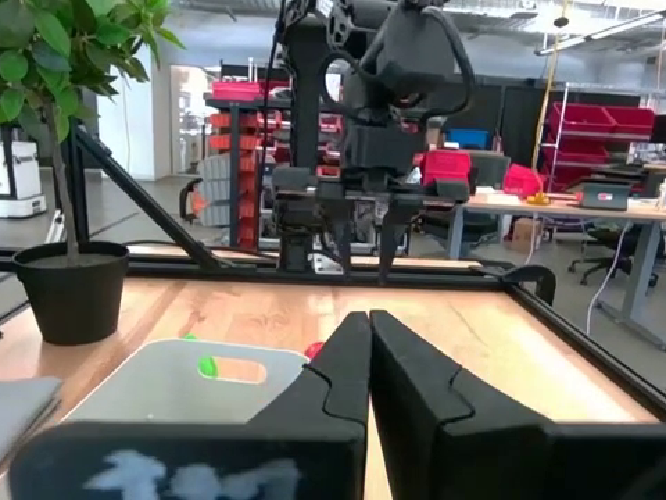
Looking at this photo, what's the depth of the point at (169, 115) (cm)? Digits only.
394.3
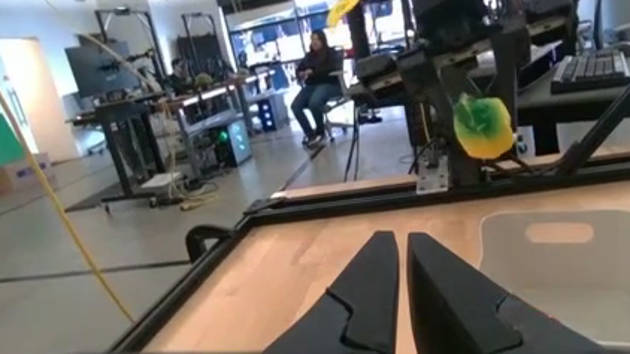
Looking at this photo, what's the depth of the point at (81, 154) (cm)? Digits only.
557.4
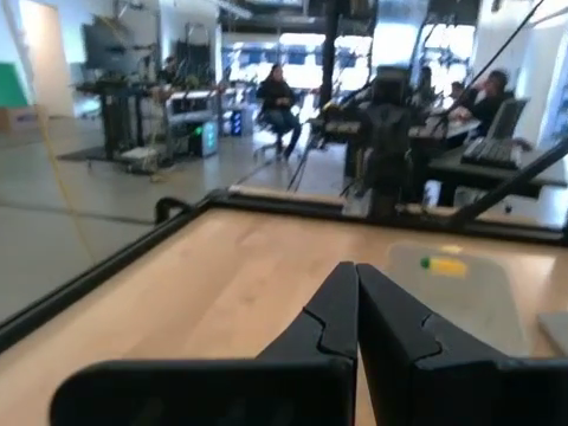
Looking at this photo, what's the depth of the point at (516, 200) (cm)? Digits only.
88.1
